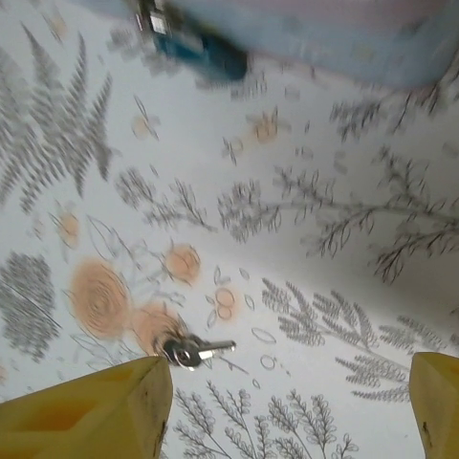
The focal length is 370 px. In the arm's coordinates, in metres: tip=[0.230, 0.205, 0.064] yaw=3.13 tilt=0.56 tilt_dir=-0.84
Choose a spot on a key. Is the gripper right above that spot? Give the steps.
Key: at (188, 353)
Spot straight below the gripper: (342, 317)
Error right in the picture ≈ -0.071 m
Error up in the picture ≈ -0.022 m
Picture right, in the arm's axes = (cos(yaw), sin(yaw)) = (cos(3.13), sin(3.13)) = (-1.000, 0.012)
Picture up, in the arm's axes = (-sin(yaw), cos(yaw)) = (-0.012, -1.000)
Move = error right × picture right + error up × picture up = -0.071 × (-1.000, 0.012) + (-0.022) × (-0.012, -1.000) = (0.071, 0.021) m
Target = tip + move = (0.230, 0.205) + (0.071, 0.021) = (0.301, 0.226) m
Length of the move = √(0.071² + 0.021²) = 0.074 m
Lined up (within 0.02 m)? 0.074 ≥ 0.02, so no
